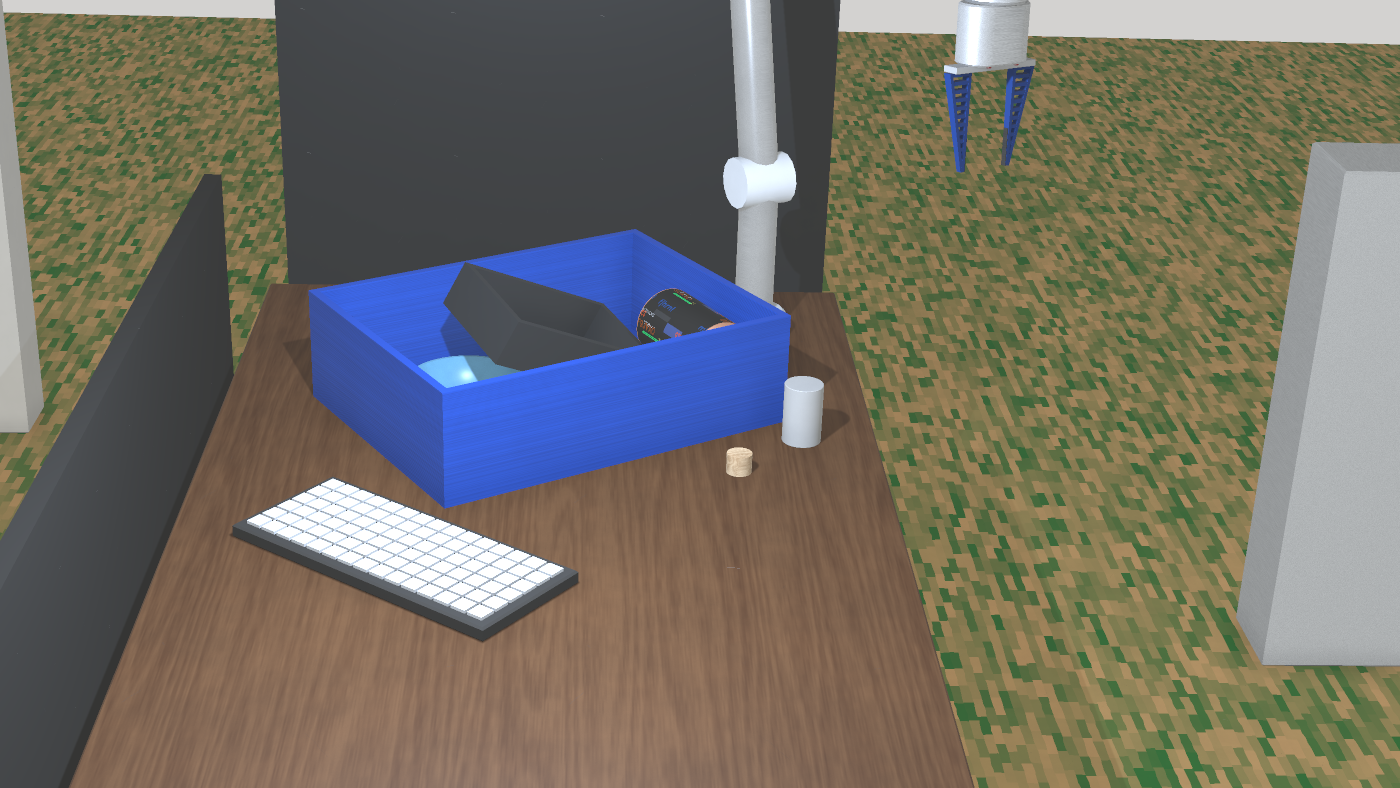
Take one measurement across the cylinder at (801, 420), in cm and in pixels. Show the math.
Real size: about 7.3 cm
Endpoints: (800, 447), (804, 376)
Size in pixels = sqrt((804 - 800)^2 + (447 - 376)^2) = 71 px
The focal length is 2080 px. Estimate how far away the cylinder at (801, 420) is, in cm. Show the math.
Depth = focal length * real size / size in pixels = 2080 * 7.3 / 71 = 213.9 cm
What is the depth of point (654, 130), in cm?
265.2
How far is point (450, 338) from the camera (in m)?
2.259
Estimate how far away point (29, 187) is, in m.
5.008
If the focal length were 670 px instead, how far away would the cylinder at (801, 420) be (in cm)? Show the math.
Depth = focal length * real size / size in pixels = 670 * 7.3 / 71 = 68.9 cm
